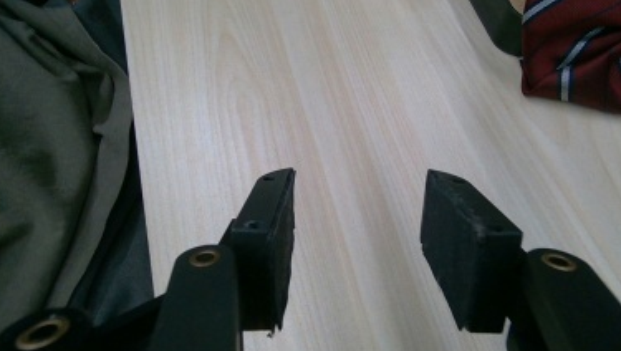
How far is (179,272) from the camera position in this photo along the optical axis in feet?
0.220

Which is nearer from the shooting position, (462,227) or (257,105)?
(462,227)

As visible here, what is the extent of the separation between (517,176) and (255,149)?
0.486 feet

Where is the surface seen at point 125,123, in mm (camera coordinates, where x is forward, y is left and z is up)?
(295, 149, 42)

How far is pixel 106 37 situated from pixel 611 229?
0.396m

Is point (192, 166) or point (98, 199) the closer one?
point (192, 166)

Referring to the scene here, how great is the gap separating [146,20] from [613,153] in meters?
0.305

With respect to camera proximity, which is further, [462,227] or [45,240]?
[45,240]

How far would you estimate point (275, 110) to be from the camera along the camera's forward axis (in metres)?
0.222

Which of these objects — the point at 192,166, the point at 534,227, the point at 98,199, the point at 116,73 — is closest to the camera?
the point at 534,227

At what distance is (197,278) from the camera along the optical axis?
6.5 centimetres

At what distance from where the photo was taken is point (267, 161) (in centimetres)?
21.3

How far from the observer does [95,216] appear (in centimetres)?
28.1

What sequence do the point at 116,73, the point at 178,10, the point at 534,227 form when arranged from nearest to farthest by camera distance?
the point at 534,227 → the point at 178,10 → the point at 116,73

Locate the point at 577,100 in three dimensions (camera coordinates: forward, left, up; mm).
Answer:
(194, -149, 42)

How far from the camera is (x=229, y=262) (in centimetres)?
6.9

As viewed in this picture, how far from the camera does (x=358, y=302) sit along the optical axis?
0.602ft

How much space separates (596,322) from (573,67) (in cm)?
18.6

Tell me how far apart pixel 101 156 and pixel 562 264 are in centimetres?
31.2

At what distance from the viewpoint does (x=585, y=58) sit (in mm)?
184

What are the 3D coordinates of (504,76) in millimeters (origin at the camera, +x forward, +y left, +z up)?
(210, -116, 59)

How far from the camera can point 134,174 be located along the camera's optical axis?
0.960 ft

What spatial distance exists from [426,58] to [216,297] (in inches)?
8.03
